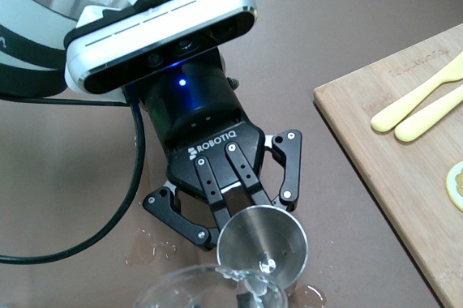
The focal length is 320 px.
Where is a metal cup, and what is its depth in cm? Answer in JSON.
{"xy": [262, 239], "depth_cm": 18.1}
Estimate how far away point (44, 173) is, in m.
0.428
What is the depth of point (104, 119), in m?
0.444
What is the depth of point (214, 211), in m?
0.215
